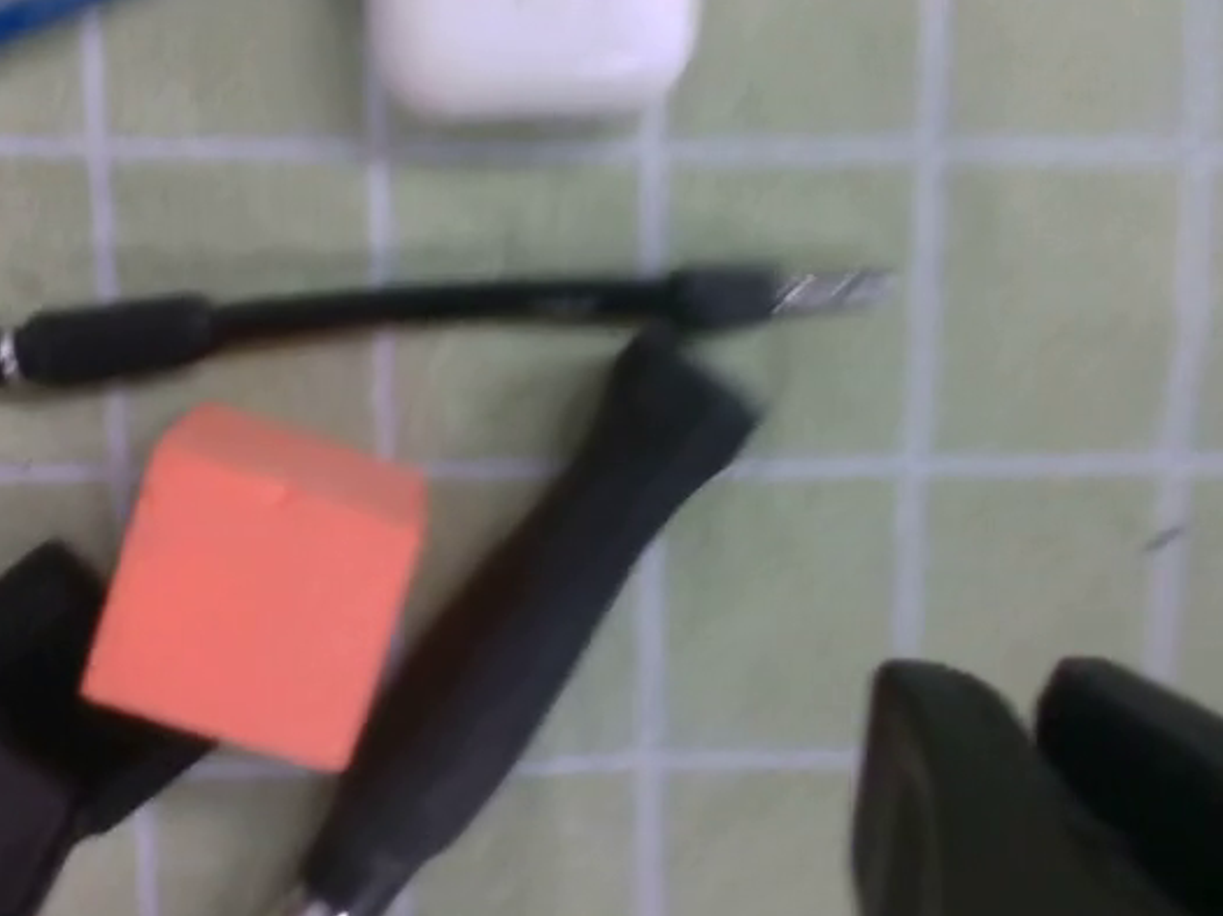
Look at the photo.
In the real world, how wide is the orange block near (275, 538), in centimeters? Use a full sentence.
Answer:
The real-world width of the orange block near (275, 538) is close to 3.5 cm.
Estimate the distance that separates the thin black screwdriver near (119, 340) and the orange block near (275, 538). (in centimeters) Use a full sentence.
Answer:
The direct distance between the thin black screwdriver near (119, 340) and the orange block near (275, 538) works out to 4.2 cm.
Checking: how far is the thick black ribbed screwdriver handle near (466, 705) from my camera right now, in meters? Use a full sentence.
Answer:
The thick black ribbed screwdriver handle near (466, 705) is at a depth of 0.197 m.
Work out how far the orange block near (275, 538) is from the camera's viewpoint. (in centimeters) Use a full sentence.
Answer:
From where the picture was taken, the orange block near (275, 538) is about 17.4 cm away.
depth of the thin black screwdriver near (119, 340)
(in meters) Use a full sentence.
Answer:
In this image, the depth of the thin black screwdriver near (119, 340) is roughly 0.195 m.
